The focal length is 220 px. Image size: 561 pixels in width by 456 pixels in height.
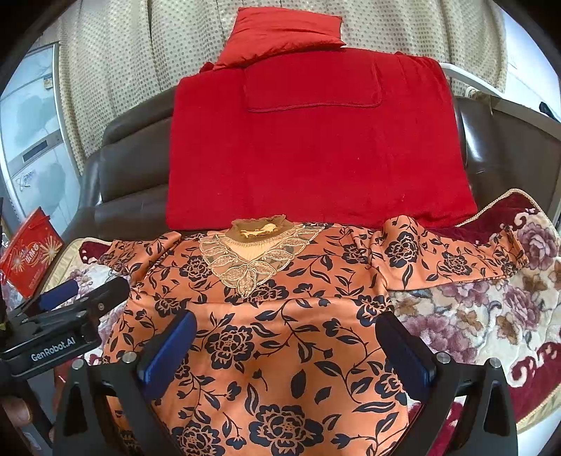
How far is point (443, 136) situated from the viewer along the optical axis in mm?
352

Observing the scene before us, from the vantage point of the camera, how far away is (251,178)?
0.429 metres

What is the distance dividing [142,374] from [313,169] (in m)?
0.426

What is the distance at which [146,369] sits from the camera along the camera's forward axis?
0.056 m

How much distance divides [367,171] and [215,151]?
328mm

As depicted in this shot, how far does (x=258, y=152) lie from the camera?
42.7cm

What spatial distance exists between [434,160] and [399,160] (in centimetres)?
9.0

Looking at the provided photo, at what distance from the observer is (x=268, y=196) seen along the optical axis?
42.4 centimetres

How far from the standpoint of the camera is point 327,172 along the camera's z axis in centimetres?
41.1

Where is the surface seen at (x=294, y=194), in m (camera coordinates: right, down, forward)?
(0.023, -0.096, 0.418)

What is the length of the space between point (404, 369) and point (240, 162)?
1.472 ft

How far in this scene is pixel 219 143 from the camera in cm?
43.0

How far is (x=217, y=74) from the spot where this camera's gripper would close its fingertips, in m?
0.555

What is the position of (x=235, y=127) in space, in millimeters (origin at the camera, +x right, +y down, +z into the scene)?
(-105, -257, 423)

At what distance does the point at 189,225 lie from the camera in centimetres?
44.4

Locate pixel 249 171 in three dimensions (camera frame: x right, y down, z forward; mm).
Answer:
(-71, -150, 430)

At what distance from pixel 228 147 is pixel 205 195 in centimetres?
11.7

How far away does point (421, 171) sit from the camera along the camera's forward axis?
1.222 feet

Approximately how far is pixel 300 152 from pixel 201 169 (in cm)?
22.1
